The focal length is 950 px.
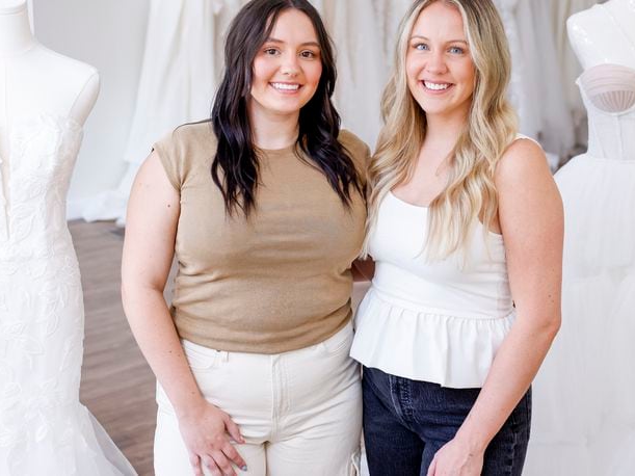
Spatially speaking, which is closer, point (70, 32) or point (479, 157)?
point (479, 157)

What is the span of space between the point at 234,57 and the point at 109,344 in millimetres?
2516

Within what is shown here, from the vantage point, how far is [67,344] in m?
2.08

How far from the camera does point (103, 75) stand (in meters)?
6.07

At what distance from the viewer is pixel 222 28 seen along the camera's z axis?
5.78 metres

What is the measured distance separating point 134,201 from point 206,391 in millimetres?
371

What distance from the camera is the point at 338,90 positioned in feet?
19.7

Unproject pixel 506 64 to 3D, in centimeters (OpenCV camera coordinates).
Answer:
(33, -31, 168)

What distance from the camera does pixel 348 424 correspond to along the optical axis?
182cm

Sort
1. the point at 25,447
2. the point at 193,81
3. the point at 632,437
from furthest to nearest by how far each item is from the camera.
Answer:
the point at 193,81
the point at 632,437
the point at 25,447

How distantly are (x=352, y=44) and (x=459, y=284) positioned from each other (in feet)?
15.3

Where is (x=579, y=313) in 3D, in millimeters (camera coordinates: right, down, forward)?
(722, 208, 2627)

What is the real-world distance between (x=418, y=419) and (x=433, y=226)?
1.15 ft

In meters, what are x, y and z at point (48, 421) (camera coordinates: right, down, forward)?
(-0.59, 0.40, 2.09)

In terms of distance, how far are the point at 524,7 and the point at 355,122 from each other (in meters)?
1.64

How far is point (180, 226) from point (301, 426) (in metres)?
0.44

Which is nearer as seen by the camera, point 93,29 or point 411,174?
point 411,174

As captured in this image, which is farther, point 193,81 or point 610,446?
point 193,81

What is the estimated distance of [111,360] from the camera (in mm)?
3869

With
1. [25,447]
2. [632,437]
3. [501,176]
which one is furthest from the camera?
[632,437]

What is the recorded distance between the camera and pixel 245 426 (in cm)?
176

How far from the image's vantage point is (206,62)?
5736 mm

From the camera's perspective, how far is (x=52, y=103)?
6.61ft
